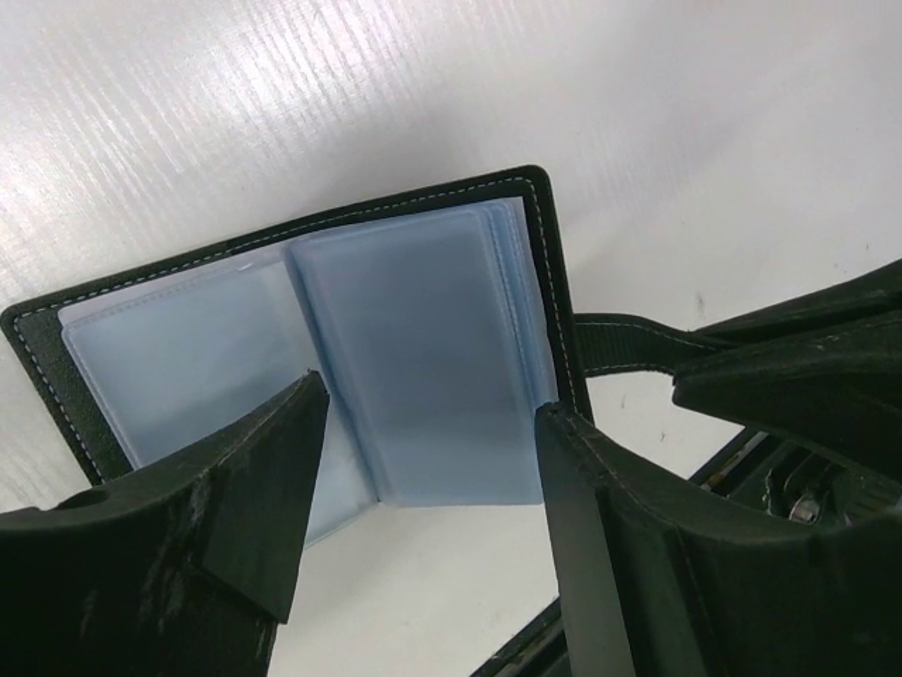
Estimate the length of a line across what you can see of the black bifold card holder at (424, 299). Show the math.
True size ≈ 13.9 cm
Edge pixels: (64, 437), (572, 325)
Apparent size = √((572 - 64)² + (437 - 325)²) = 520 px
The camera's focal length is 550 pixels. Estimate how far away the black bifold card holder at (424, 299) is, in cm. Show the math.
Distance from the camera = focal length × true size / apparent size = 550 × 13.9 / 520 = 14.7 cm
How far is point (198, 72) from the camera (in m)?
0.148
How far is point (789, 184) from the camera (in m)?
0.274
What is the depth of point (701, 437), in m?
0.283
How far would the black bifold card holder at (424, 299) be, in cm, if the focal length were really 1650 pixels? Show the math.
Distance from the camera = focal length × true size / apparent size = 1650 × 13.9 / 520 = 44.1 cm
